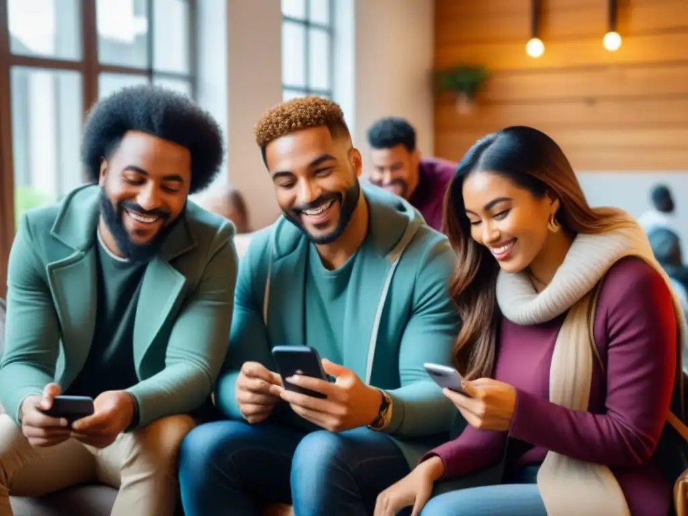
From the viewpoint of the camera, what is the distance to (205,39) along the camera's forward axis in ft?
16.7

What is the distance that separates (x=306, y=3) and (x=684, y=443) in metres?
5.05

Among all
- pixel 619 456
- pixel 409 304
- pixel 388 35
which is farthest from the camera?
pixel 388 35

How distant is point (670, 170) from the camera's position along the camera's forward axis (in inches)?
254

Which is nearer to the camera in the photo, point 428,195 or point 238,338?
point 238,338

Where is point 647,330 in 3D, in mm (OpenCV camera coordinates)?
(515, 123, 1527)

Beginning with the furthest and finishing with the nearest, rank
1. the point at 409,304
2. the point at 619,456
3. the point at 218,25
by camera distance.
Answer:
the point at 218,25
the point at 409,304
the point at 619,456

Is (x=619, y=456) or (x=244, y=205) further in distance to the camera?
(x=244, y=205)

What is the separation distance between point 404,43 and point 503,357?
17.5ft

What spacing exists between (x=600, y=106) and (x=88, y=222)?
5.30 metres

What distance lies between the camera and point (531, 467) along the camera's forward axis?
5.62 feet

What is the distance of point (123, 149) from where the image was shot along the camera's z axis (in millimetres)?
1985

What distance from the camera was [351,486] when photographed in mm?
1724

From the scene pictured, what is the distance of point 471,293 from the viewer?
183 cm

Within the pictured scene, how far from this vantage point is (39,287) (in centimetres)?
200

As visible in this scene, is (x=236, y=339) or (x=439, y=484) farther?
(x=236, y=339)

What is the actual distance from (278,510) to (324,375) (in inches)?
16.0

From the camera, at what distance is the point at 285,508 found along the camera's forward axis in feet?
6.23

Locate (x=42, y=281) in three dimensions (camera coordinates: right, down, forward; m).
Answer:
(-0.67, 0.05, 2.01)

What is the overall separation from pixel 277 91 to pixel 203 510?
12.7ft

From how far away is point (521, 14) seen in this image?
6.85m

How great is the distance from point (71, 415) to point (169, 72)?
3.56 metres

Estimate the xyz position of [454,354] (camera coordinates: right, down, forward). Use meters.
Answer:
(0.22, 0.20, 1.83)
